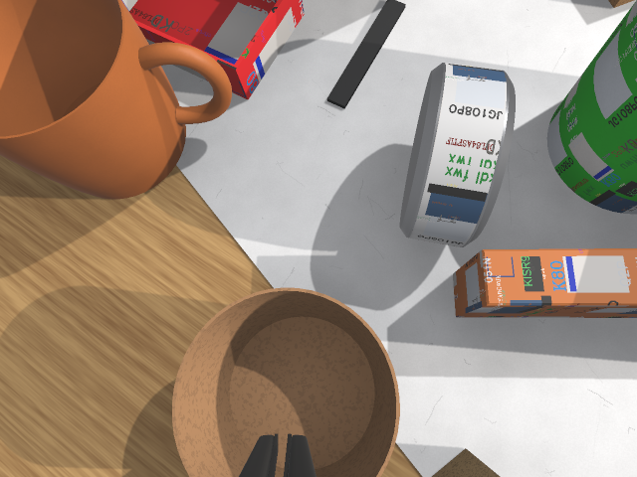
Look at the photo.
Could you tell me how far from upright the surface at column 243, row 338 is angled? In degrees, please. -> 7°
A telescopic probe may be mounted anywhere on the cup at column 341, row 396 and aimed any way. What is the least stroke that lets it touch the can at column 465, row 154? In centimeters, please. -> 4.8 cm
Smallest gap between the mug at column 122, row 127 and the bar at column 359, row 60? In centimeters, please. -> 6.3 cm
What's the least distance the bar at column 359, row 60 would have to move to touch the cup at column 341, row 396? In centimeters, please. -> 12.9 cm
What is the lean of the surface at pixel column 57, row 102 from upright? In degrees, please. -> 8°
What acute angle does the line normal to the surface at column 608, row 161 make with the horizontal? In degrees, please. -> 2°
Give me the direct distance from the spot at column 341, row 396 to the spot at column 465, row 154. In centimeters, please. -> 13.4 cm
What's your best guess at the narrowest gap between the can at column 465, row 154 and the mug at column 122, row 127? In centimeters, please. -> 10.0 cm
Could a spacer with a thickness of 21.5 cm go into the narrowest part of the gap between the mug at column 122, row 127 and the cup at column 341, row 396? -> nope
